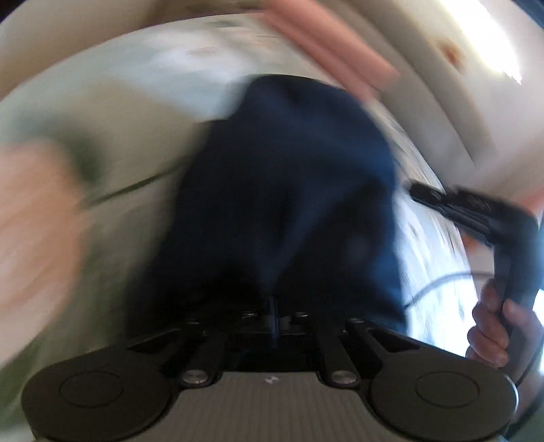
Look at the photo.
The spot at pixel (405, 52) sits 104.5cm from the camera.
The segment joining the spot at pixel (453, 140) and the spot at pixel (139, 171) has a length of 198.3cm.
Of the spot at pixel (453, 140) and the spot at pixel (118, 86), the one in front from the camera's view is the spot at pixel (118, 86).
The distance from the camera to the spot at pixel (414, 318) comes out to 38.9cm.
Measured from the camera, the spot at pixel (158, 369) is 6.0cm away.
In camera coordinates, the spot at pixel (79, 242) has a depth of 13.2cm.
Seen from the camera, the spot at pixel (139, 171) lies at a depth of 17.9cm.
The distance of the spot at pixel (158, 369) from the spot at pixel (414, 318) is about 44.9cm.
